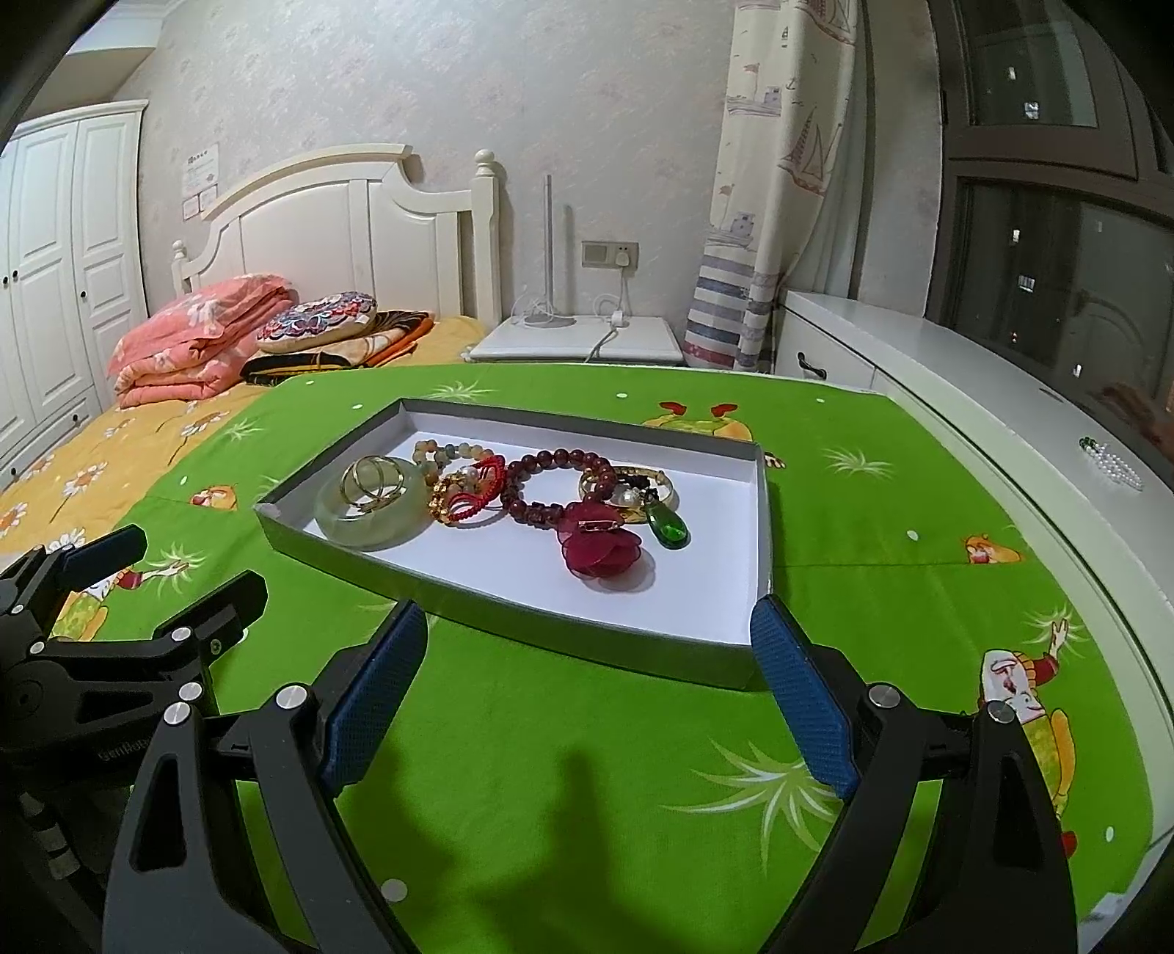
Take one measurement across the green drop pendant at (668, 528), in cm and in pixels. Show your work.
Actual size: about 3.4 cm
Edges: (647, 503), (684, 547)
Apparent size = sqrt((684 - 647)^2 + (547 - 503)^2) = 57 px
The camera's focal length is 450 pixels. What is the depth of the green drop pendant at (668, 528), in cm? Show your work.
Distance from the camera = focal length * actual size / apparent size = 450 * 3.4 / 57 = 26.8 cm
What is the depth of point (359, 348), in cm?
103.6
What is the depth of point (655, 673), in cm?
18.5
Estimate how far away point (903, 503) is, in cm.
29.3
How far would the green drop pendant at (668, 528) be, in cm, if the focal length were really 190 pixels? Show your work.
Distance from the camera = focal length * actual size / apparent size = 190 * 3.4 / 57 = 11.3 cm
